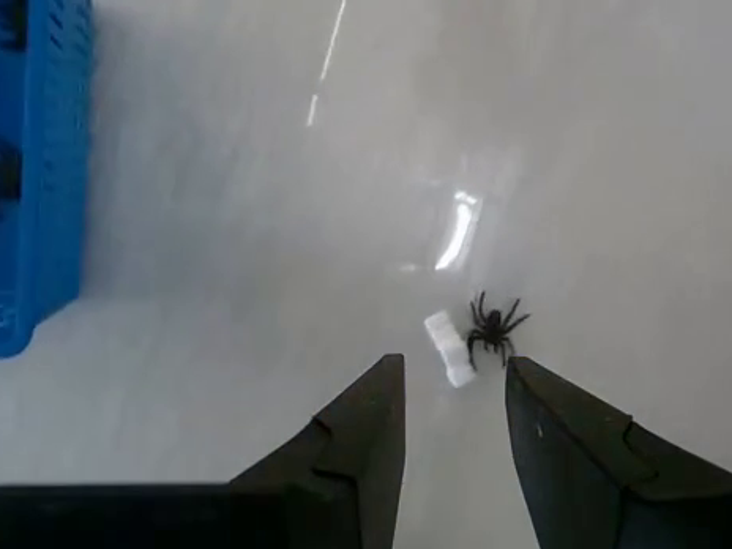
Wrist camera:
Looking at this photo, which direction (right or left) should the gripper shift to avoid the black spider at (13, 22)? Right.
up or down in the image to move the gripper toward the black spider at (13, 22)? Up.
